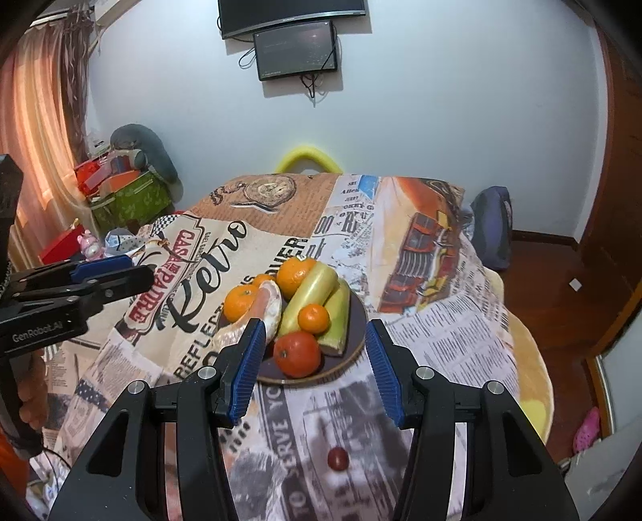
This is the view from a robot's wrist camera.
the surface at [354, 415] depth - 9 inches
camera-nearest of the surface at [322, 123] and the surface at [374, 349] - the surface at [374, 349]
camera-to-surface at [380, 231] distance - 17 inches
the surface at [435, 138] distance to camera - 42 inches
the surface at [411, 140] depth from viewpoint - 43 inches
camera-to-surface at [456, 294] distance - 13 inches
